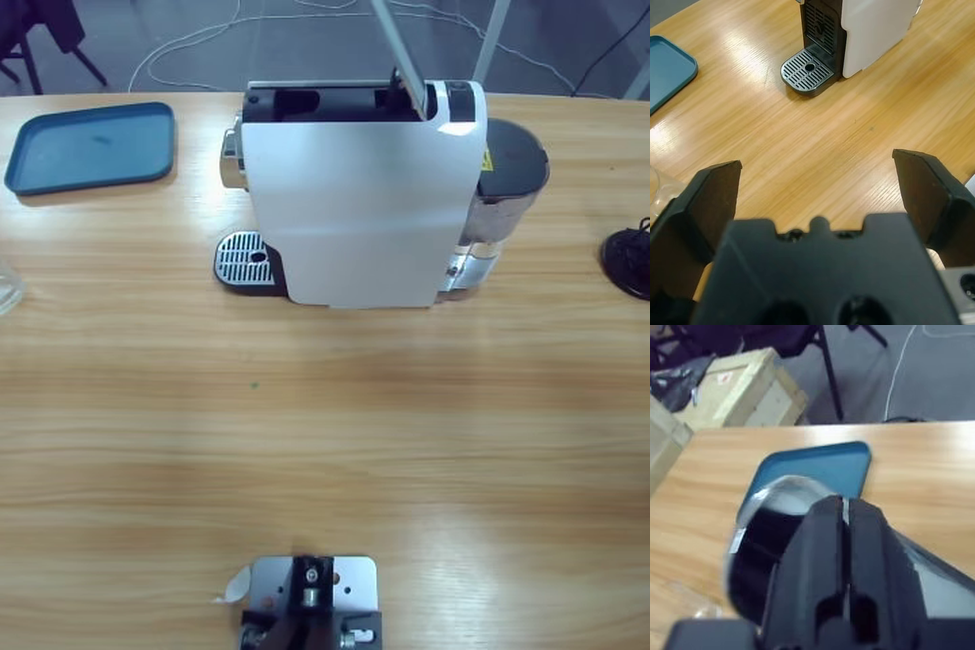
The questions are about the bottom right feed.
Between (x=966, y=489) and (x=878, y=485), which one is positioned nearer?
(x=966, y=489)

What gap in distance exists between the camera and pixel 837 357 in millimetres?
2355

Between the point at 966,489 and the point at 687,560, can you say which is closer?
the point at 966,489

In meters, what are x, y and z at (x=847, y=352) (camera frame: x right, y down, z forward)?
(0.214, -0.791, 2.326)

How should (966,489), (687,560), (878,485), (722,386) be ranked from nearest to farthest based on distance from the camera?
(966,489) < (878,485) < (687,560) < (722,386)

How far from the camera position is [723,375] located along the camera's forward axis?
1547 millimetres

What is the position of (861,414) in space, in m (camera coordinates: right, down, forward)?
(0.241, -0.357, 1.914)

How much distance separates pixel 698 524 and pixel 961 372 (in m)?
1.454

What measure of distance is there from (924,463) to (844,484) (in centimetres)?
12.8

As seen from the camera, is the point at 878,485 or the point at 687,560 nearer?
the point at 878,485

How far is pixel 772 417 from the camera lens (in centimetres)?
148.0

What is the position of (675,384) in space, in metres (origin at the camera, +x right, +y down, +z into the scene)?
(-0.593, -0.442, 1.737)

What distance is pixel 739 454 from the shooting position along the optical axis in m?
0.823

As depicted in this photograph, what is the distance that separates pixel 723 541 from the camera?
2.219 ft

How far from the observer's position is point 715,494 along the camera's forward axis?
779 mm

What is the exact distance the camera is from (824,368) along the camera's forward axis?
7.687 feet

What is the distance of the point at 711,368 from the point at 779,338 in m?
0.375

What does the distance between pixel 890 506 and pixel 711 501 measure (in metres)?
0.393

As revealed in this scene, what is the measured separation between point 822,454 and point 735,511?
0.635 feet

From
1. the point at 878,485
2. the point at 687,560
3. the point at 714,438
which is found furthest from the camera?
the point at 714,438

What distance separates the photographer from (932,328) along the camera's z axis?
80.82 inches

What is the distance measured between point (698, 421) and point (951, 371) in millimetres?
1143

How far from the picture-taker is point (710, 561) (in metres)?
0.661
